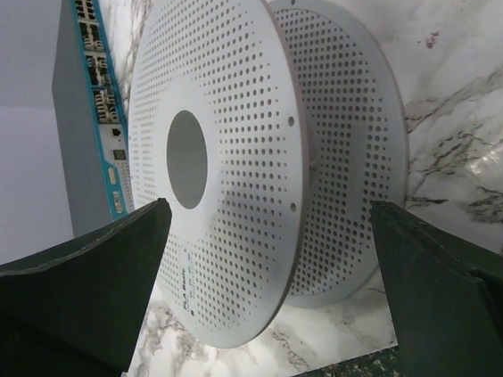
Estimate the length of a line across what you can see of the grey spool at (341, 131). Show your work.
Physical size ≈ 15.9 cm
Edges: (334, 5), (350, 294)
Size in pixels = √((350 - 334)² + (294 - 5)²) = 289 px
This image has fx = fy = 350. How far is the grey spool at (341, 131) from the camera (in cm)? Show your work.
Distance = focal length × physical size / size in pixels = 350 × 15.9 / 289 = 19.3 cm
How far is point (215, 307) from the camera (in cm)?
17.6
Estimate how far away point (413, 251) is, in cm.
10.9
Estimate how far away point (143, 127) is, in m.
0.240
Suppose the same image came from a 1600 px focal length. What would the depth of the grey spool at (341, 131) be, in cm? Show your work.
Distance = focal length × physical size / size in pixels = 1600 × 15.9 / 289 = 88.0 cm
